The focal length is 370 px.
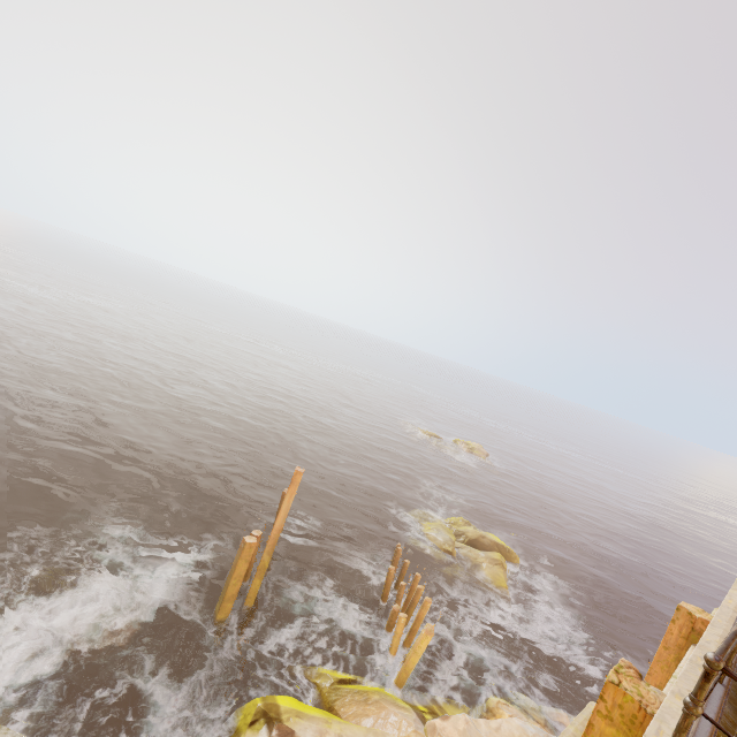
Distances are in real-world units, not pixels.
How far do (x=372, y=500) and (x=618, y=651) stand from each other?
50.0 feet

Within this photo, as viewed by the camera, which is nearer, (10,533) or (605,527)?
(10,533)

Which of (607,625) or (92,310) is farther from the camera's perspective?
(92,310)

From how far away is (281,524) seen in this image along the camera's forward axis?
12.5 m

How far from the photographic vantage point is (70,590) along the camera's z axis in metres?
11.7

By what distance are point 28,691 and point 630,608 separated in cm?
2941

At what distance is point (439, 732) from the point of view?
30.5ft

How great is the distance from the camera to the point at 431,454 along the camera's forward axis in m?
41.9

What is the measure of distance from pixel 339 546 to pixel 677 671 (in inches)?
634

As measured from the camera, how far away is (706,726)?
3.12 meters

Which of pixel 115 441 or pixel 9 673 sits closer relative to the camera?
pixel 9 673

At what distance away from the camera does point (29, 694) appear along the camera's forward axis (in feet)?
28.9

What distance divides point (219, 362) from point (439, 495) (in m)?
36.9

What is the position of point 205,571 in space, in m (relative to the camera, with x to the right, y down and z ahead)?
(-6.54, 8.16, 14.80)

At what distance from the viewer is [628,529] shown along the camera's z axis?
129 feet

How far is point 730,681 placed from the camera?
3865mm

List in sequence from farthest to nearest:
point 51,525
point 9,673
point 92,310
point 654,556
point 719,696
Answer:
point 92,310, point 654,556, point 51,525, point 9,673, point 719,696

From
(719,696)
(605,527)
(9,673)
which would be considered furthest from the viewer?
(605,527)

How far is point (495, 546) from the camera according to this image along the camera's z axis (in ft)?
73.2

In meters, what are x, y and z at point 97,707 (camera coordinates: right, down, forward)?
(-6.84, 8.55, 9.29)

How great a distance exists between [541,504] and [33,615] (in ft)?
129

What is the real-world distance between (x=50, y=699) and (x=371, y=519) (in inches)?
645

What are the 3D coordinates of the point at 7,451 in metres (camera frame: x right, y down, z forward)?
(-17.60, 4.07, 17.97)
